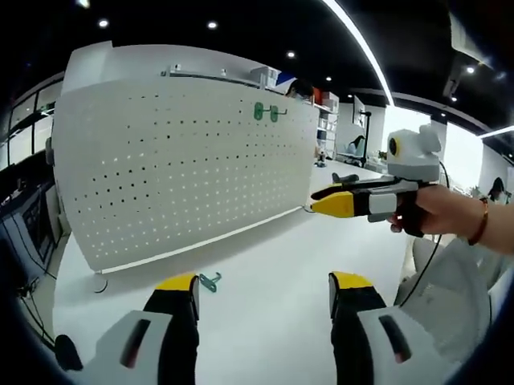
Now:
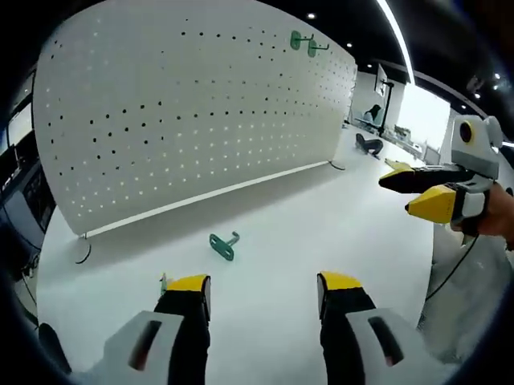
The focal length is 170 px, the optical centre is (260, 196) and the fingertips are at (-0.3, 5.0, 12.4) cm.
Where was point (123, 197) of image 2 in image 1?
[132, 245]
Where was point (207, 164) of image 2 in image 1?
[194, 212]
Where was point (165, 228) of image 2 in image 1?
[163, 269]
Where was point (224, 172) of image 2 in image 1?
[208, 218]
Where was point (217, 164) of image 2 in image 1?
[202, 213]
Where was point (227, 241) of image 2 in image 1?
[211, 278]
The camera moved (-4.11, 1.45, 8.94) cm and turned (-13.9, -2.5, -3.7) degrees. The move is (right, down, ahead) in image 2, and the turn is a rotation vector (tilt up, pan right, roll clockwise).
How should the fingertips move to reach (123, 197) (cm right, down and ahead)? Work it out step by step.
Same point in image 1: (132, 245)
Lens distortion: too large to triangulate
Depth by eye ≈ 20.2 cm
Right of the camera ≈ -21.6 cm
Down from the camera ≈ 0.2 cm
Offset = (right, down, depth) - fingertips = (-21.6, 0.2, 20.2) - (-0.3, 5.0, 12.4) = (-21.3, -4.8, 7.8) cm
Would closing now pinch that exact spot? no
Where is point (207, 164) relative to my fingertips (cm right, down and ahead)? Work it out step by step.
Same point in image 1: (194, 212)
Lens distortion: too large to triangulate
Depth by eye ≈ 27.5 cm
Right of the camera ≈ -9.0 cm
Down from the camera ≈ -5.4 cm
Offset = (right, down, depth) - fingertips = (-9.0, -5.4, 27.5) - (-0.3, 5.0, 12.4) = (-8.7, -10.4, 15.1) cm
Would closing now pinch that exact spot? no
